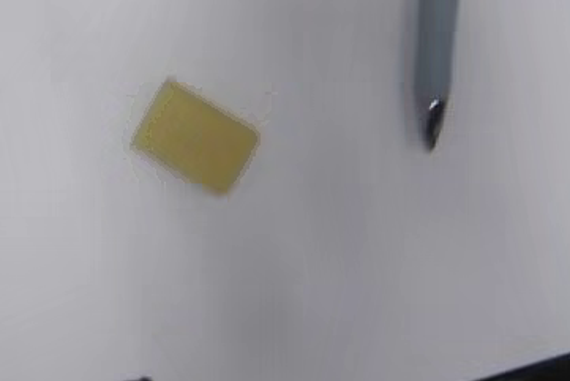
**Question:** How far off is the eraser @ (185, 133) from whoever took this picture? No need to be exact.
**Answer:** 0.22 meters

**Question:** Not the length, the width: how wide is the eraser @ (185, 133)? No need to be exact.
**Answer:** 0.02 meters

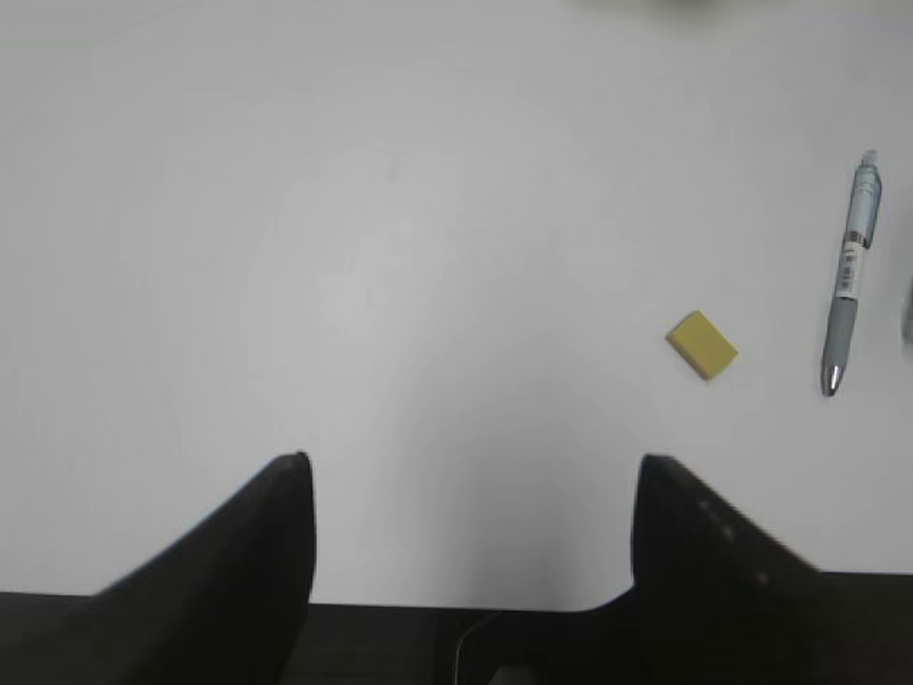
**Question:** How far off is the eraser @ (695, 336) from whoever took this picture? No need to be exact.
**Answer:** 0.38 meters

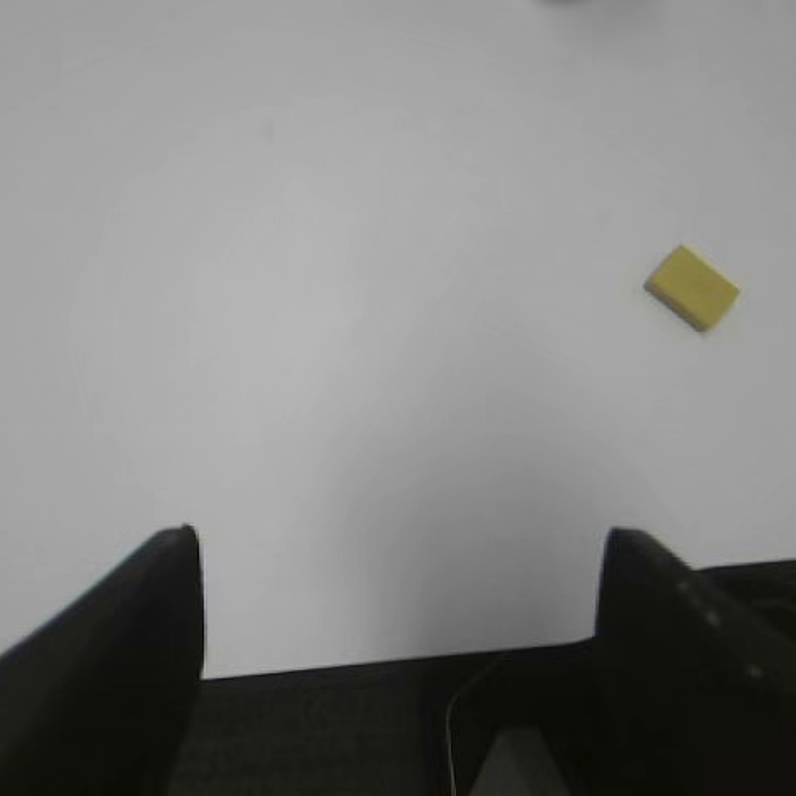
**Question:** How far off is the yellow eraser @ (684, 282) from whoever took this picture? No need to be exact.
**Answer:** 0.34 meters

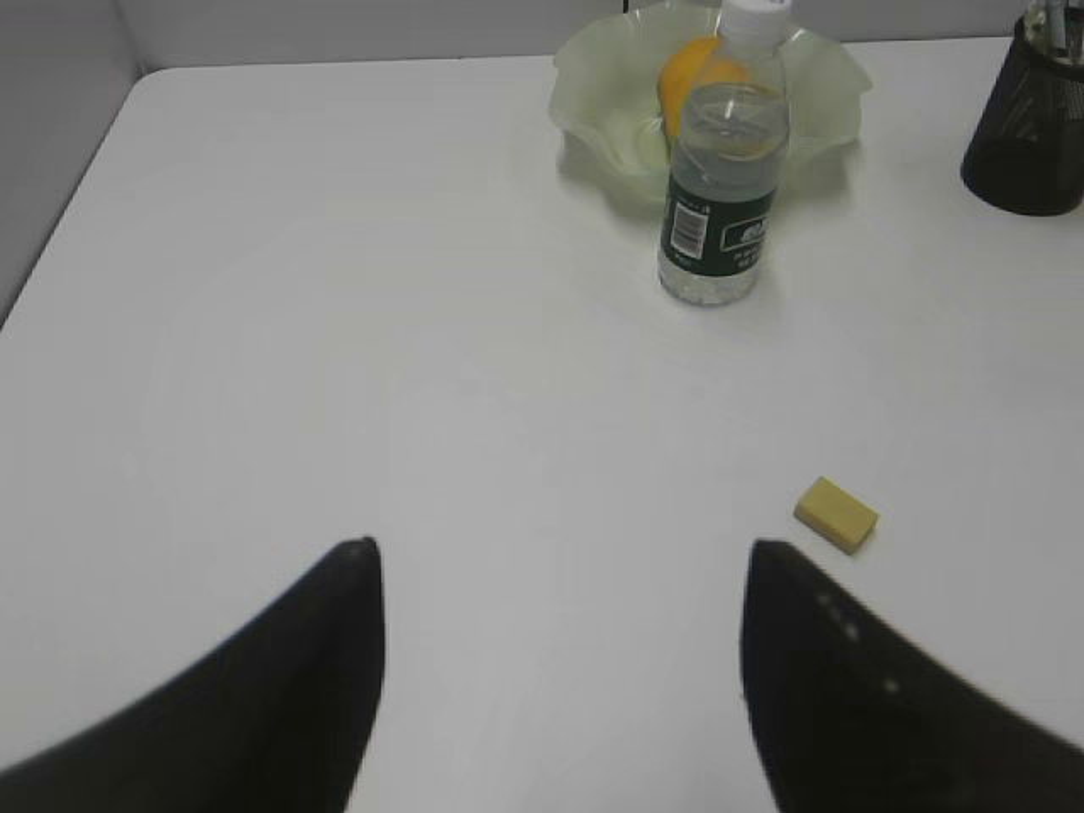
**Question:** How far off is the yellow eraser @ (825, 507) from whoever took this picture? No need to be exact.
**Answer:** 0.38 meters

